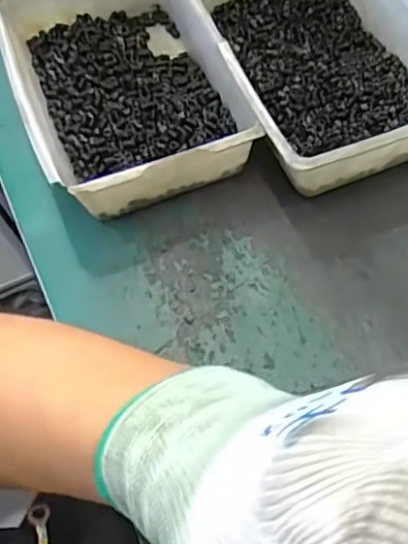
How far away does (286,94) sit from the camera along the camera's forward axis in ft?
1.33

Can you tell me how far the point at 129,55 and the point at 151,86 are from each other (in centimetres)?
4.0

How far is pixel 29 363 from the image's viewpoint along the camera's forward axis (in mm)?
254

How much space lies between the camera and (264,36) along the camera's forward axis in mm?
435

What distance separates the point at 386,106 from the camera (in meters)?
0.40

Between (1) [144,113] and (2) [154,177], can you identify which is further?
(1) [144,113]

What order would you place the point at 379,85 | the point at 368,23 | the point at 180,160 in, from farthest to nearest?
the point at 368,23 → the point at 379,85 → the point at 180,160

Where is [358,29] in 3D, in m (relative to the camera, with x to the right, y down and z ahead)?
(0.119, -0.186, 0.449)

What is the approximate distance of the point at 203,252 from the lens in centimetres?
39.0

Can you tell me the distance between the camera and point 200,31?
1.400 feet

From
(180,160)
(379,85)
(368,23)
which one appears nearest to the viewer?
(180,160)

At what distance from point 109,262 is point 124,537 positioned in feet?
0.59

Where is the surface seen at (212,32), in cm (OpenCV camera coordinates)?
(0.7, -16.4, 41.1)

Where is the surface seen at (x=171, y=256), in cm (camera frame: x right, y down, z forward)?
(-2.1, -1.0, 39.1)

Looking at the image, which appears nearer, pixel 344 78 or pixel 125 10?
pixel 344 78

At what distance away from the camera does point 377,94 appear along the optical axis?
0.40 metres

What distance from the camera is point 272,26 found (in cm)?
43.9

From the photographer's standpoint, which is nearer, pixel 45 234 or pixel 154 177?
pixel 154 177

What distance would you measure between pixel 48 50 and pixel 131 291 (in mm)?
202

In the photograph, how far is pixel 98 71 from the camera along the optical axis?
451 millimetres

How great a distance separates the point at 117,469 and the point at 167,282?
21.4 cm

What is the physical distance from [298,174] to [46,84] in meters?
0.20

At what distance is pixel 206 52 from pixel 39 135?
130 mm
